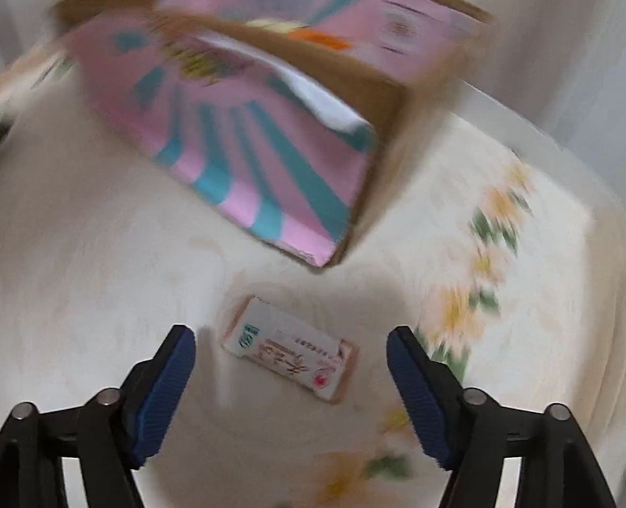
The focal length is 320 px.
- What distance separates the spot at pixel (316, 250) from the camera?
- Estimated at 6 in.
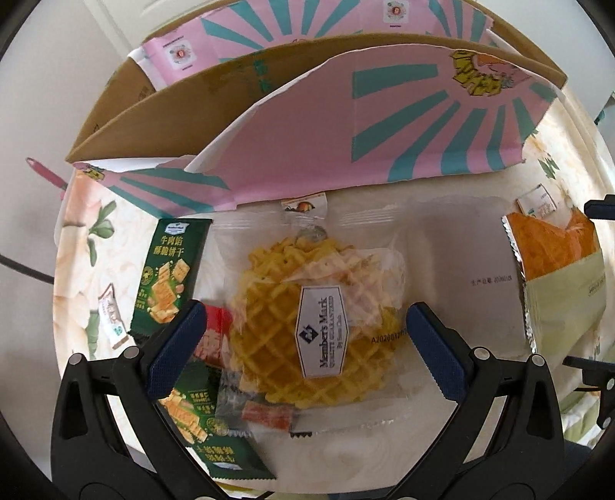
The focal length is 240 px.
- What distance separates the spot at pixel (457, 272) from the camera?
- Estimated at 5 in.
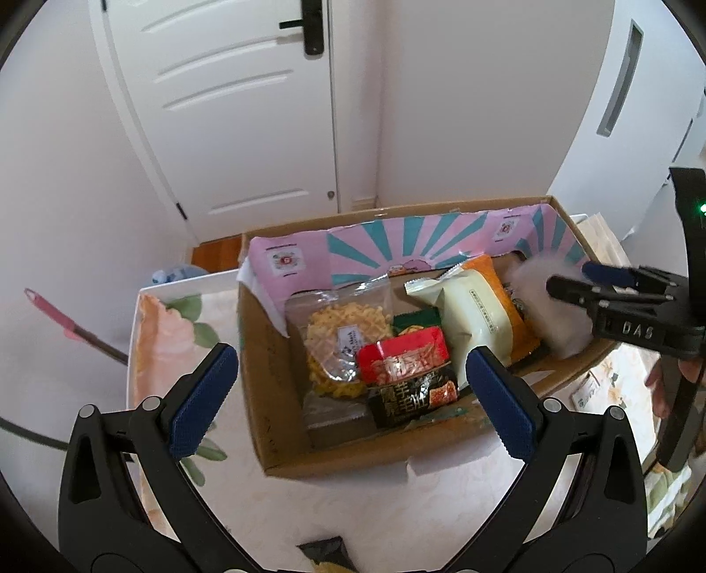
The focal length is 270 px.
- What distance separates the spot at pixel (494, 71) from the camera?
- Estimated at 13 in.
